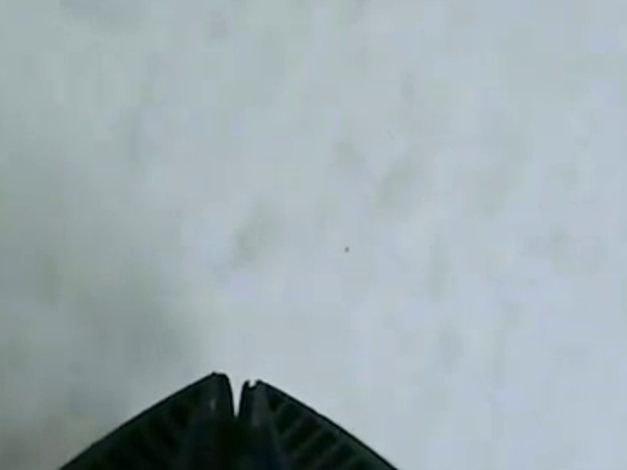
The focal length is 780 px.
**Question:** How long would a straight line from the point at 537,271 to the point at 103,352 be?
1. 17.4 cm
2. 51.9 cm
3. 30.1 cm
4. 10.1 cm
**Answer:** 4.

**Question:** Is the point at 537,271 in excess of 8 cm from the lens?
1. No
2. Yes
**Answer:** 2.

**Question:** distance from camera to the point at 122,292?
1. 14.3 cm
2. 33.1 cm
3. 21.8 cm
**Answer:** 1.

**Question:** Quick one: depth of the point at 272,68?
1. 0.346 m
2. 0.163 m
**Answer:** 2.

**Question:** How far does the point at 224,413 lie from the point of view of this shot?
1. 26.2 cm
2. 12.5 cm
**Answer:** 2.

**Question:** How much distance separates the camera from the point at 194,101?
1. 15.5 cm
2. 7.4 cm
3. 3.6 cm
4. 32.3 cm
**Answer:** 1.

